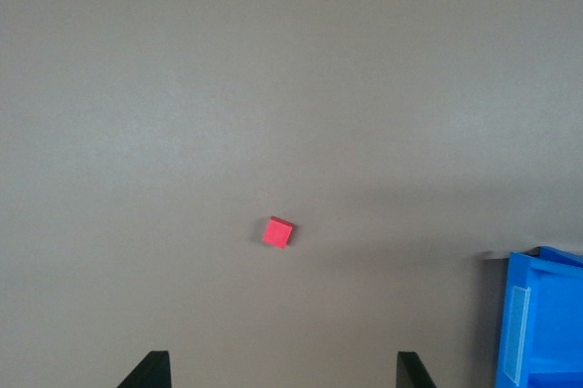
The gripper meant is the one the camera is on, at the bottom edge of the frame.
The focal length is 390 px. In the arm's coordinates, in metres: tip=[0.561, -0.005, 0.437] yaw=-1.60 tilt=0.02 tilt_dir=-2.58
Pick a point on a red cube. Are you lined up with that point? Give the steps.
Red cube: pixel (278, 229)
Spot straight below the gripper: (299, 242)
Error right in the image ≈ -0.031 m
Error up in the image ≈ 0.023 m
Image right, in the arm's axes = (cos(yaw), sin(yaw)) = (cos(-1.60), sin(-1.60)) = (-0.029, -1.000)
Image up, in the arm's axes = (-sin(yaw), cos(yaw)) = (1.000, -0.029)
Move = error right × image right + error up × image up = -0.031 × (-0.029, -1.000) + 0.023 × (1.000, -0.029) = (0.024, 0.030) m
New position = tip + move = (0.561, -0.005) + (0.024, 0.030) = (0.585, 0.025) m
Distance to move = √(0.024² + 0.030²) = 0.038 m
Lined up (within 0.02 m)? 0.038 ≥ 0.02, so no
